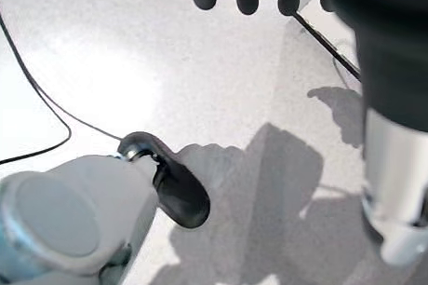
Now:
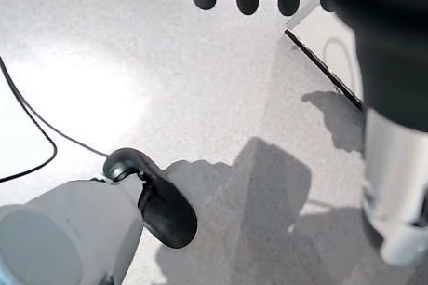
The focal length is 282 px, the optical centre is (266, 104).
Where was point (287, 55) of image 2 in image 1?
[296, 38]
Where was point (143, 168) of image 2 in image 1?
[156, 150]
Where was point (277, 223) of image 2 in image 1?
[289, 205]
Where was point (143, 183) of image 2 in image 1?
[157, 164]
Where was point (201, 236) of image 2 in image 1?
[214, 216]
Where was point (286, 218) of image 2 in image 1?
[298, 200]
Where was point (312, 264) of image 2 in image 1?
[324, 244]
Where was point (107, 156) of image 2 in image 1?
[121, 140]
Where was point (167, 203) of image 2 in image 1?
[180, 184]
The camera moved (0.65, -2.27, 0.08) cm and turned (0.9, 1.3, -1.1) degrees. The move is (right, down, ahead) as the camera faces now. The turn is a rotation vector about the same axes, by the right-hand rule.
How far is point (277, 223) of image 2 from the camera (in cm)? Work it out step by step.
Match in image 1: (289, 205)
Lens distortion: small
Without the rotation = (289, 205) rotated by (-0.9, -1.3, 1.1) degrees = (281, 210)
Disparity in y = 210 - 223 = -13 px
Pixels from centre = 210 - 104 = 106 px
Depth = (focal length * move down - pixels from centre * move ahead) / disparity = (282 * (-2.27) - 106 * 0.08) / (-13) = (-640.14 - 8.48) / (-13) = -648.62 / (-13) = 49.9 cm
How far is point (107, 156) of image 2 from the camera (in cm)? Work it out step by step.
Match in image 1: (121, 140)
Lens distortion: small
Without the rotation = (121, 140) rotated by (-0.9, -1.3, 1.1) degrees = (112, 142)
Disparity in y = 142 - 156 = -14 px
Pixels from centre = 142 - 104 = 38 px
Depth = (focal length * move down - pixels from centre * move ahead) / disparity = (282 * (-2.27) - 38 * 0.08) / (-14) = (-640.14 - 3.04) / (-14) = -643.18 / (-14) = 45.9 cm
